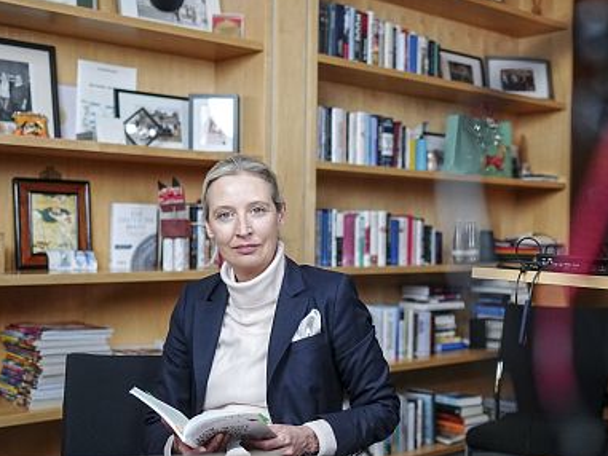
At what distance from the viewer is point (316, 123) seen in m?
3.29

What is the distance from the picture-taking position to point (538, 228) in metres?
4.21

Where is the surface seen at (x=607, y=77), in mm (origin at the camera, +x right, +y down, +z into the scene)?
(165, -83, 455)

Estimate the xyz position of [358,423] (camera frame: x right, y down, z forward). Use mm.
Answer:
(124, 445, 1940)

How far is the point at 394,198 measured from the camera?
154 inches

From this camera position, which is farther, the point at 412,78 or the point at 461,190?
the point at 412,78

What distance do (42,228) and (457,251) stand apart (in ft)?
5.62

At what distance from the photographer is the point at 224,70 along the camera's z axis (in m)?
3.25

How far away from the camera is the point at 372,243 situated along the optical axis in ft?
11.7

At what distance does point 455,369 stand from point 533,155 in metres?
1.14

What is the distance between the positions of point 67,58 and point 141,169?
0.42 meters

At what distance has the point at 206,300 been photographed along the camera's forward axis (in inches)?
85.4

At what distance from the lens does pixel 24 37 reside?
2.82m

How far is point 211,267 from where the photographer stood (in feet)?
9.89

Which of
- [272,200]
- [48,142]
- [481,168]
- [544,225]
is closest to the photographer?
[272,200]

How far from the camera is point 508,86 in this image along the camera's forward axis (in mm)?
4079

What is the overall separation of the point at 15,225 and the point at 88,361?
2.75 ft

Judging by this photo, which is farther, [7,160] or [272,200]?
[7,160]

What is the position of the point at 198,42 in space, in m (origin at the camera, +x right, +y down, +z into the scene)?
(-0.34, -0.62, 2.98)

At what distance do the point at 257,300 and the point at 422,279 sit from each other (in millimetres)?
1916

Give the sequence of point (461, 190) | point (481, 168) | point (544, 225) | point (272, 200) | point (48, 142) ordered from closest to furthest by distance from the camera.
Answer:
point (461, 190) → point (272, 200) → point (48, 142) → point (481, 168) → point (544, 225)

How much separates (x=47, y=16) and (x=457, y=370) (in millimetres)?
2396

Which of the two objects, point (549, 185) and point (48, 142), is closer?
point (48, 142)
